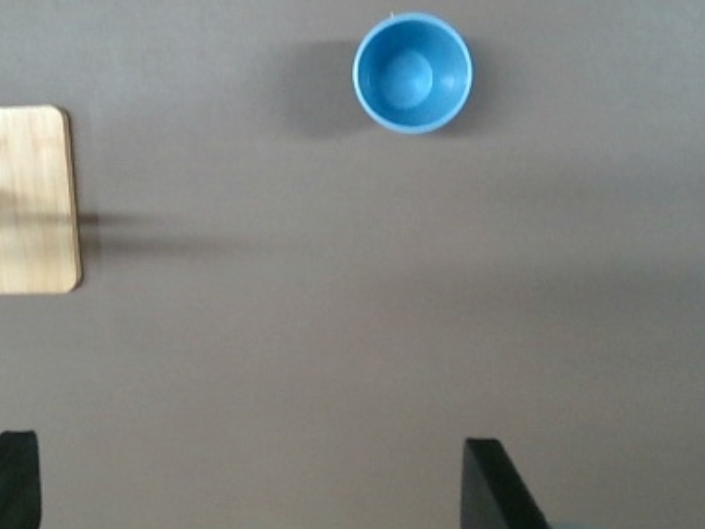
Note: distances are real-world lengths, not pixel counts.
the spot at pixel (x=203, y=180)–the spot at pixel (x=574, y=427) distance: 384 millimeters
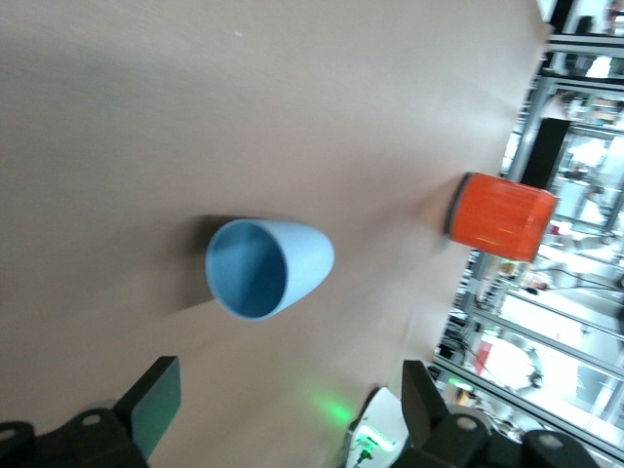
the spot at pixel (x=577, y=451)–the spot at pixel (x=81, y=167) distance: 240 millimeters
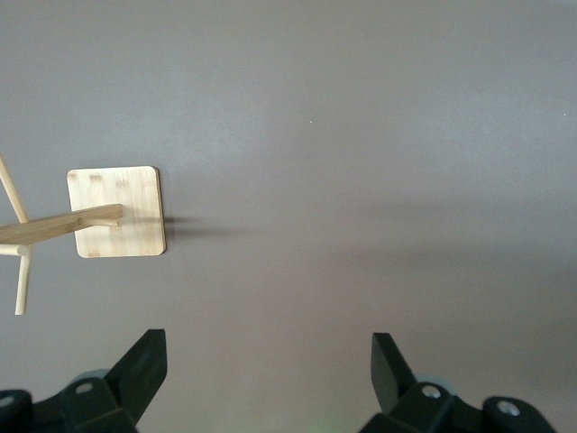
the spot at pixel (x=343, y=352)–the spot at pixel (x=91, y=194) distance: 548 millimeters
